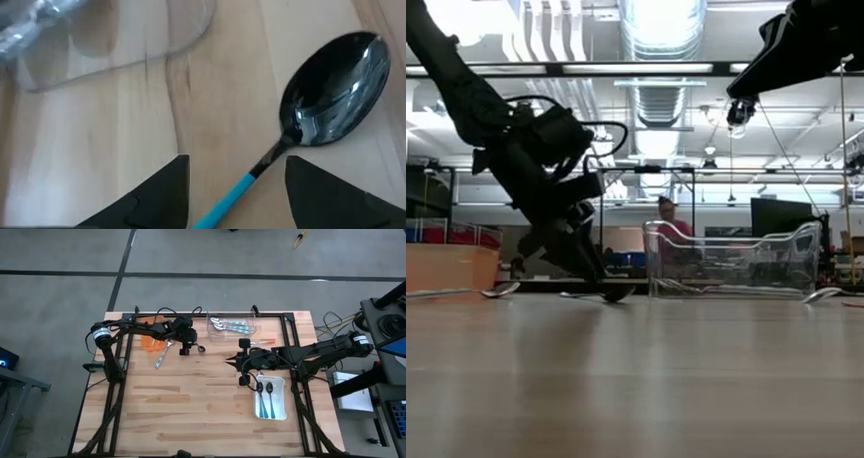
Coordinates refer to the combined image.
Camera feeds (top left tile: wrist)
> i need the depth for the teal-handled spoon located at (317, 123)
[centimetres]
around 11.9 centimetres
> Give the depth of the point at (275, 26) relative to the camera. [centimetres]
around 14.9 centimetres
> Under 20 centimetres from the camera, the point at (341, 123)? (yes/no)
yes
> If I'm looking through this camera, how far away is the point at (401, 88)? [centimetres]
around 12.2 centimetres
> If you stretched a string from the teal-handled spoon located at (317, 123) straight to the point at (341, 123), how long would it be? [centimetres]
around 0.9 centimetres
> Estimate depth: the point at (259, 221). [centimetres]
around 12.6 centimetres
